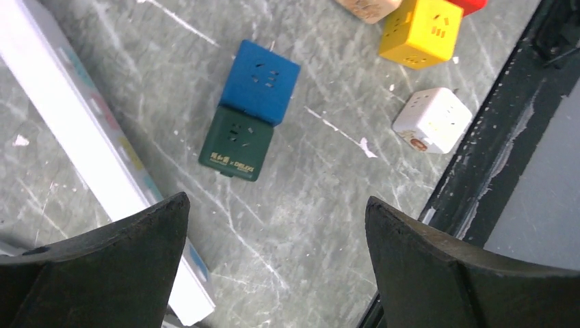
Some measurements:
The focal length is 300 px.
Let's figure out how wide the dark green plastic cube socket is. about 0.055 m
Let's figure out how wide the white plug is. about 0.072 m
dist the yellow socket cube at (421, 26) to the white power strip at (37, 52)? about 0.339 m
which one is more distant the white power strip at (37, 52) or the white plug the white plug
